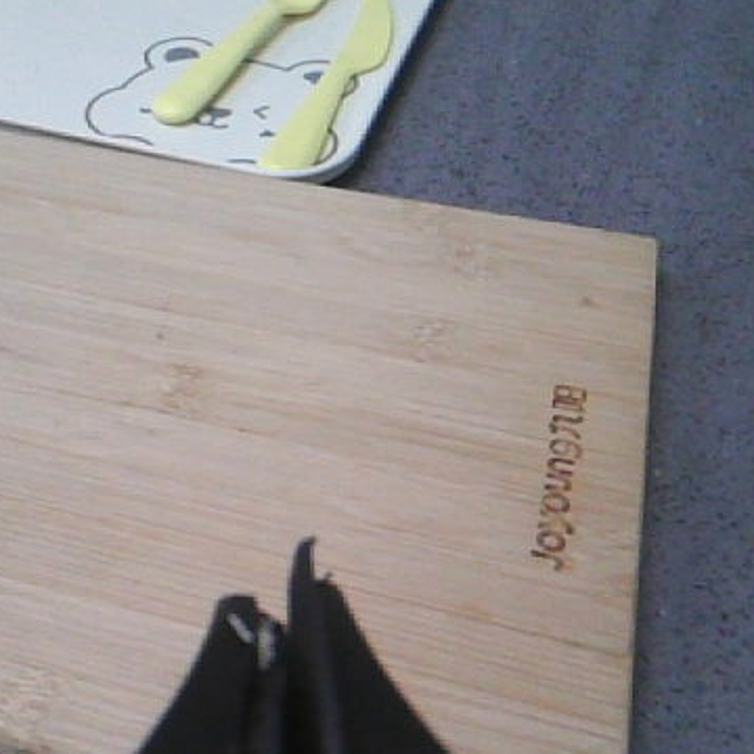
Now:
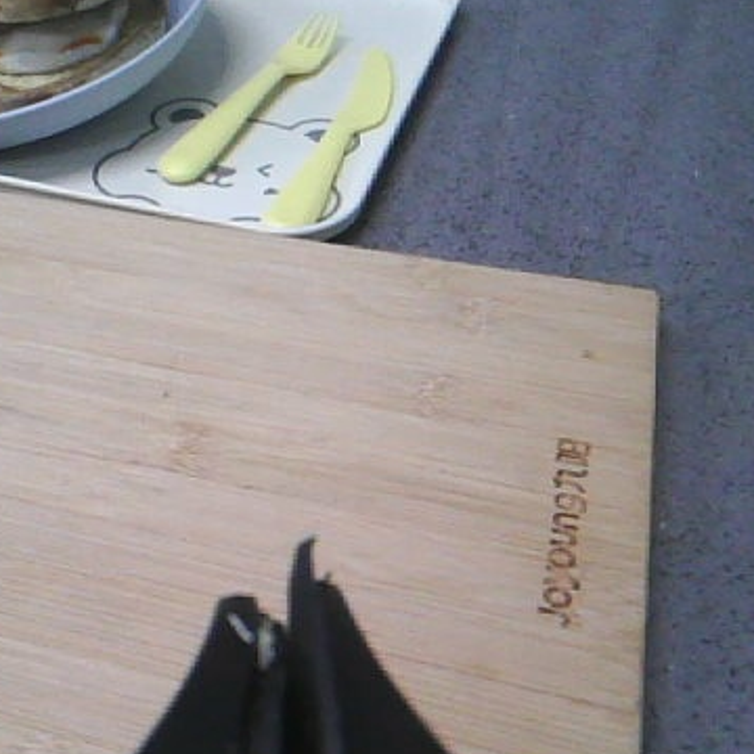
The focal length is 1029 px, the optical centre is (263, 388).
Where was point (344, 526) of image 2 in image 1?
[339, 470]
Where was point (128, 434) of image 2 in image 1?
[121, 375]
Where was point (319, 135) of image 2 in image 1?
[317, 76]
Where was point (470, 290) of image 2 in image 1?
[468, 235]
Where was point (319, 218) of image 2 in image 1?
[316, 162]
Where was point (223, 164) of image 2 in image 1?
[218, 105]
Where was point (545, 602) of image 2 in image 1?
[538, 545]
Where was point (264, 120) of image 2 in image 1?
[261, 61]
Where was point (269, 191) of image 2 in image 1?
[265, 133]
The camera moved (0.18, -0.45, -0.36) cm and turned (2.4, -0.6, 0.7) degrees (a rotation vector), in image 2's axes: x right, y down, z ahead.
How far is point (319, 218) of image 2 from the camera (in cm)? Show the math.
In image 1: (316, 162)
Lens distortion: small
Corrected for the turn = (316, 162) rotated by (-2.4, 0.6, -0.7) degrees = (324, 206)
Shift in y = 206 - 218 = -12 px
Pixels from centre = 206 - 388 = -182 px
Depth = (focal length * move down - pixels from centre * move ahead) / shift = (1029 * (-0.45) - (-182) * (-0.36)) / (-12) = (-463.05 - 65.52) / (-12) = -528.57 / (-12) = 44.0 cm
